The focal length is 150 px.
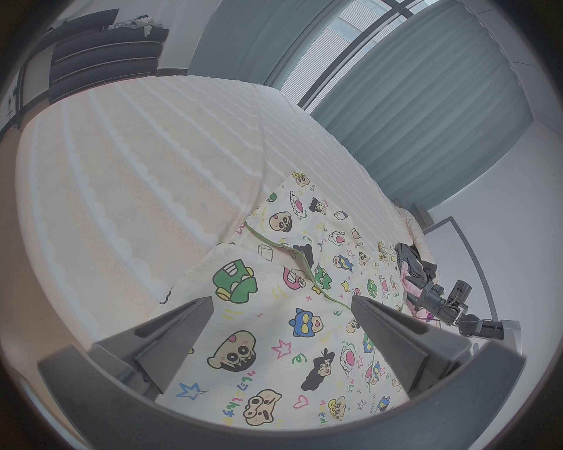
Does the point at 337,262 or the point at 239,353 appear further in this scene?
the point at 337,262

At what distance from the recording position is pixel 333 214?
0.354 m

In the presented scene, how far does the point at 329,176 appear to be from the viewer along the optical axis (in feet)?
1.669

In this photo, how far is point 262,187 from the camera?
271mm

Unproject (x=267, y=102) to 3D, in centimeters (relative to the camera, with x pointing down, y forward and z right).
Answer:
(-59.3, 61.0, -6.4)

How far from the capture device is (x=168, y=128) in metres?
0.211

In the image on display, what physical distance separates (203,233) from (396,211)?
1.395 metres

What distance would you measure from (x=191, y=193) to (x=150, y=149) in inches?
4.25

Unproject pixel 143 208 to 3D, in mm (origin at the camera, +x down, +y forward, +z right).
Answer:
(-20, 139, -159)

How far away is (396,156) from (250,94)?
4.663 ft

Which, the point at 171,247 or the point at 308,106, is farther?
the point at 308,106

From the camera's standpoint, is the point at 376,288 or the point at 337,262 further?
the point at 376,288

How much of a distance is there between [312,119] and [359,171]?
1.700 ft

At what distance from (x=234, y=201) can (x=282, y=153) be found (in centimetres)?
24.4

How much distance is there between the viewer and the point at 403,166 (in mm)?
1214

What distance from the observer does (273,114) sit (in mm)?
537

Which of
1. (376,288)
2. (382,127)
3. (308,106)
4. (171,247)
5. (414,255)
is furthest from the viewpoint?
(308,106)

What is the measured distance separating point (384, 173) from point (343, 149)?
700 mm

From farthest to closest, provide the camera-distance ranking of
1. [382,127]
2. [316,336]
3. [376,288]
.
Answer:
[382,127] > [376,288] > [316,336]

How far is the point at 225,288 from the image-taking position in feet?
0.482

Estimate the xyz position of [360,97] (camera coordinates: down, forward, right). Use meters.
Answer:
(-1.133, 0.999, 0.703)

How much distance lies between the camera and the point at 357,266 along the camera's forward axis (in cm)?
32.8

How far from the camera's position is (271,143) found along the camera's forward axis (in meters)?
0.385
